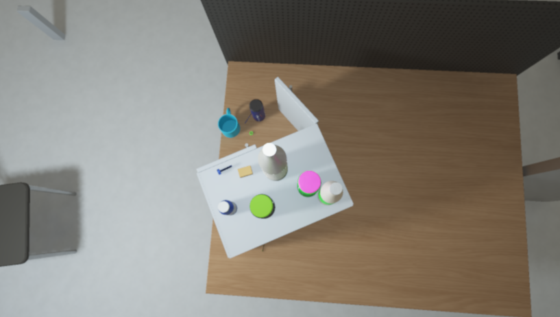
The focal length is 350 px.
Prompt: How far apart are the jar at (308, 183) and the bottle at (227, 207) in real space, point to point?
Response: 23.4 cm

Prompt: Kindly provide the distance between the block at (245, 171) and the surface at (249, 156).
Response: 5.6 cm

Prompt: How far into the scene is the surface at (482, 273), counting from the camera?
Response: 132.8 cm

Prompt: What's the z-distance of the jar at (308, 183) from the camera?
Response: 96.8 cm

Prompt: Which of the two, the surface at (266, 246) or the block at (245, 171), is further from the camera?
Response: the surface at (266, 246)

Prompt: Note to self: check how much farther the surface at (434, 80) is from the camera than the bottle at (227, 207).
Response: 48.8 cm

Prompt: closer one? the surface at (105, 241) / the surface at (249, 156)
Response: the surface at (249, 156)

